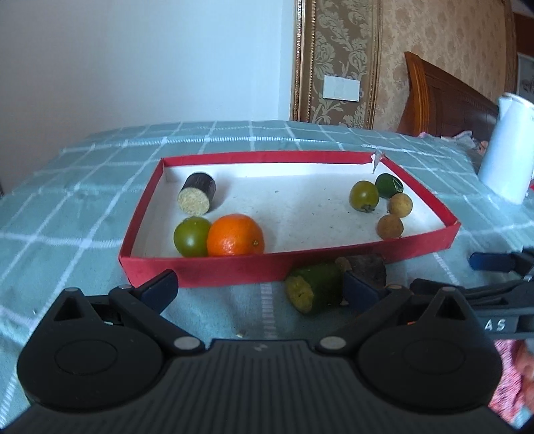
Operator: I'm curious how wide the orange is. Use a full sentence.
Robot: For the orange, the width is 39 millimeters.
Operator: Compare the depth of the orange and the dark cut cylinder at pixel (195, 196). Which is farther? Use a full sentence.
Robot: Of the orange and the dark cut cylinder at pixel (195, 196), the camera is farther from the dark cut cylinder.
